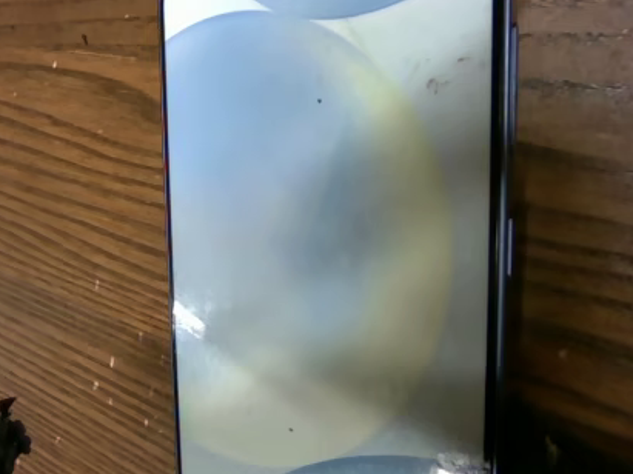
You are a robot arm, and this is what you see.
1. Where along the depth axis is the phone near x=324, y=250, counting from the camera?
Its depth is about 0.103 m.
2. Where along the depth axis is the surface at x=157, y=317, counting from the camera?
Its depth is about 0.132 m.
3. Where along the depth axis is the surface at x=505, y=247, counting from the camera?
Its depth is about 0.098 m.
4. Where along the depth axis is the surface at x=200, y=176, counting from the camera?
Its depth is about 0.111 m.
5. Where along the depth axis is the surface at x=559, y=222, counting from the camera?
Its depth is about 0.098 m.
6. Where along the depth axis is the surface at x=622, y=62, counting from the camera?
Its depth is about 0.093 m.
